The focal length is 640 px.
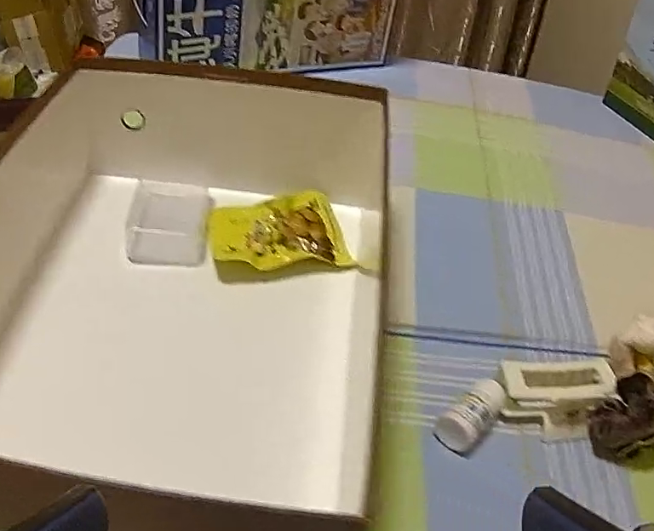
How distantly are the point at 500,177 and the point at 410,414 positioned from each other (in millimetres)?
300

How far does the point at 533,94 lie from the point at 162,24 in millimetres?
452

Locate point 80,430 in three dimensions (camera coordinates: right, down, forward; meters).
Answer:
(-0.147, 0.095, 0.347)

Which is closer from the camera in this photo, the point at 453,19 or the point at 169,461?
the point at 169,461

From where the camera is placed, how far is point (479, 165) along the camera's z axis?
60.7 centimetres

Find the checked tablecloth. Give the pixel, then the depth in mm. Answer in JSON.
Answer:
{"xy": [536, 208], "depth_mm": 569}

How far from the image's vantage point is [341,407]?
0.382m

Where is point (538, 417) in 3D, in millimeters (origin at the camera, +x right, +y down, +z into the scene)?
(141, 98, 395)

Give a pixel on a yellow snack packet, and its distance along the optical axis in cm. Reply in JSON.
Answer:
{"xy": [279, 230], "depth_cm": 47.6}

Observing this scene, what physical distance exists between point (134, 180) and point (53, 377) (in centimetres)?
20.8

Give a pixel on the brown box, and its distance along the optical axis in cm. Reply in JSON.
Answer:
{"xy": [127, 326], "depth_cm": 41.1}

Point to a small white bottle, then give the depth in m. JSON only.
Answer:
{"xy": [469, 412], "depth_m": 0.363}

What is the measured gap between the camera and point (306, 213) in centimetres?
48.6

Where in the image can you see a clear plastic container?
(166,222)

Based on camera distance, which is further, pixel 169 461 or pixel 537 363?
pixel 537 363

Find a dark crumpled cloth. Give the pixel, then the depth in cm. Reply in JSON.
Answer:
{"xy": [629, 425], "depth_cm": 35.4}

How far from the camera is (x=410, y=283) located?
47.6cm

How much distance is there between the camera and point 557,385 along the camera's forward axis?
15.39 inches

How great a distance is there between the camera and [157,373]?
0.385 metres

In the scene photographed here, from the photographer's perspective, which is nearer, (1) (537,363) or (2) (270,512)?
(2) (270,512)

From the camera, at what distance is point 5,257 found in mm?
386

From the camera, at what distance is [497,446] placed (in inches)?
14.83

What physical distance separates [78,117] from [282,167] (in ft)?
0.557
